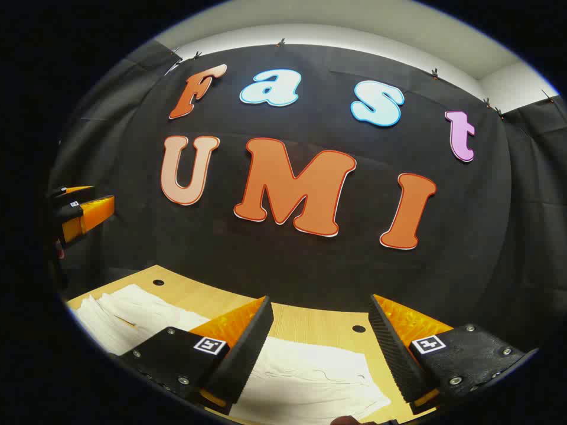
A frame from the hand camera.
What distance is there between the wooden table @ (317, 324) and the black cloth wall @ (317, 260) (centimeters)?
28.5 centimeters
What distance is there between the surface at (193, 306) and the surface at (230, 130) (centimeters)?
71.7 centimeters
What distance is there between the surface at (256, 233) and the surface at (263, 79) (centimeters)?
67.3 centimeters
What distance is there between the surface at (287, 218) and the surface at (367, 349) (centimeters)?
57.4 centimeters
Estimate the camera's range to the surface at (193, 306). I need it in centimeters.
56.2 centimeters
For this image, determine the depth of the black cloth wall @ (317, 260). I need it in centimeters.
62.9 centimeters
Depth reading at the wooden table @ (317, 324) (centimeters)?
57.1 centimeters
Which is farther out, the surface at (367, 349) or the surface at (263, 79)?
the surface at (263, 79)
